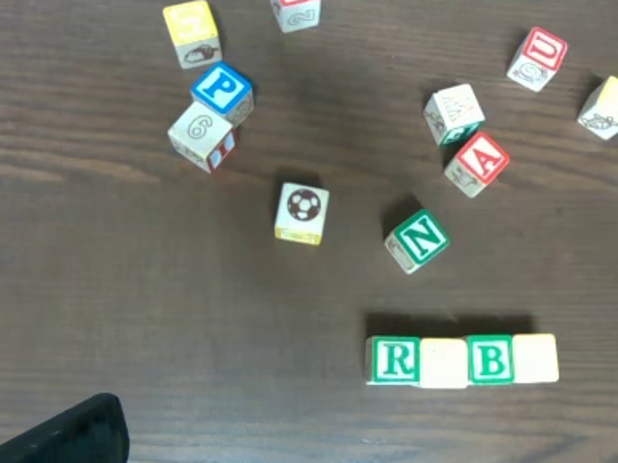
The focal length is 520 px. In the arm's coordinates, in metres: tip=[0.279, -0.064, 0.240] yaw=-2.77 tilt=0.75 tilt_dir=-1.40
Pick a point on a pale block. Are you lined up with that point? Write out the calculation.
Pale block: at (444, 352)
Spot straight below the gripper: (299, 398)
Error right in the image ≈ 0.087 m
Error up in the image ≈ 0.028 m
Image right, in the arm's axes = (cos(yaw), sin(yaw)) = (cos(-2.77), sin(-2.77)) = (-0.932, -0.363)
Image up, in the arm's axes = (-sin(yaw), cos(yaw)) = (0.363, -0.932)
Move = error right * image right + error up * image up = 0.087 * (-0.932, -0.363) + 0.028 * (0.363, -0.932) = (-0.071, -0.058) m
Goal = tip + move = (0.279, -0.064) + (-0.071, -0.058) = (0.208, -0.122) m
Length of the move = sqrt((-0.071)^2 + (-0.058)^2) = 0.092 m
Lined up (within 0.02 m)? 0.092 >= 0.02, so no
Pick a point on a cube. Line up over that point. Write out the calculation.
Cube: at (540, 55)
Spot straight below the gripper: (299, 398)
Error right in the image ≈ 0.166 m
Error up in the image ≈ 0.247 m
Image right, in the arm's axes = (cos(yaw), sin(yaw)) = (cos(-2.77), sin(-2.77)) = (-0.932, -0.363)
Image up, in the arm's axes = (-sin(yaw), cos(yaw)) = (0.363, -0.932)
Move = error right * image right + error up * image up = 0.166 * (-0.932, -0.363) + 0.247 * (0.363, -0.932) = (-0.065, -0.290) m
Goal = tip + move = (0.279, -0.064) + (-0.065, -0.290) = (0.214, -0.354) m
Length of the move = sqrt((-0.065)^2 + (-0.290)^2) = 0.297 m
Lined up already (within 0.02 m)? 0.297 >= 0.02, so no
